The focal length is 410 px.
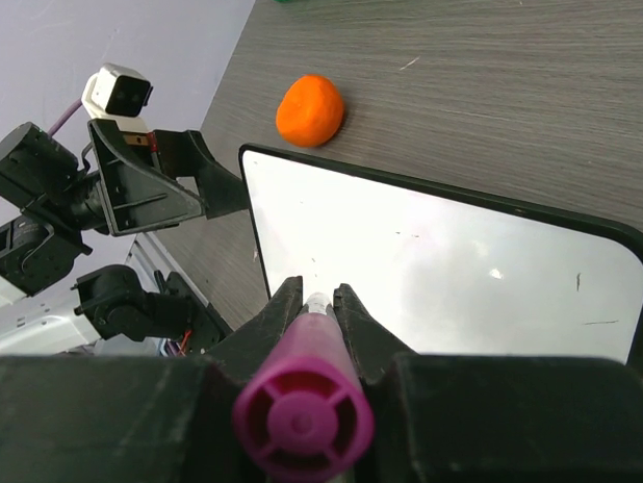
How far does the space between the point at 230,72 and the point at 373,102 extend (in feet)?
1.213

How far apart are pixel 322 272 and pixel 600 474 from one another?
263mm

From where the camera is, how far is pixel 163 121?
748 mm

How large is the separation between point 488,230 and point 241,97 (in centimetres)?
57.3

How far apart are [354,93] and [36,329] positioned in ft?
1.503

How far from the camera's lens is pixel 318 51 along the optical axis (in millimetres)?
544

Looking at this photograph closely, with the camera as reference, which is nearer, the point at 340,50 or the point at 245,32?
the point at 340,50

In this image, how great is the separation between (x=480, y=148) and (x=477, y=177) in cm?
2.6

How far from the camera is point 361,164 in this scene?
43.9 cm

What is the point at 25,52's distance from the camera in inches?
23.89

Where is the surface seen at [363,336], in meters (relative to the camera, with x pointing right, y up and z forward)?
(0.009, -0.021, 0.091)

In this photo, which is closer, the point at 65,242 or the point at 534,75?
the point at 534,75

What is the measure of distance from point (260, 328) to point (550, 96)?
320mm

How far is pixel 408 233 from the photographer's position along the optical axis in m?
0.217

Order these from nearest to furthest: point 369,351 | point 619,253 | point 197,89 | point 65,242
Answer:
point 369,351 → point 619,253 → point 65,242 → point 197,89

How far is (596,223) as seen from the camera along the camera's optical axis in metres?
0.143

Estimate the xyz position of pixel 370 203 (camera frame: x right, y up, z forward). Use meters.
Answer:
(0.028, 0.021, 0.229)

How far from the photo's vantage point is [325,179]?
0.256m

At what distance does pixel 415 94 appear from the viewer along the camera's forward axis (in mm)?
409

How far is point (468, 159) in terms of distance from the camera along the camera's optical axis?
1.150ft

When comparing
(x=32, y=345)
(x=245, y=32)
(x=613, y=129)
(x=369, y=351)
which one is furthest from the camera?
(x=245, y=32)

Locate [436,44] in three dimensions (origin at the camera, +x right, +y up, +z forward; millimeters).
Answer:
(116, 198, 405)

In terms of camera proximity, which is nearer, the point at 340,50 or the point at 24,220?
the point at 24,220
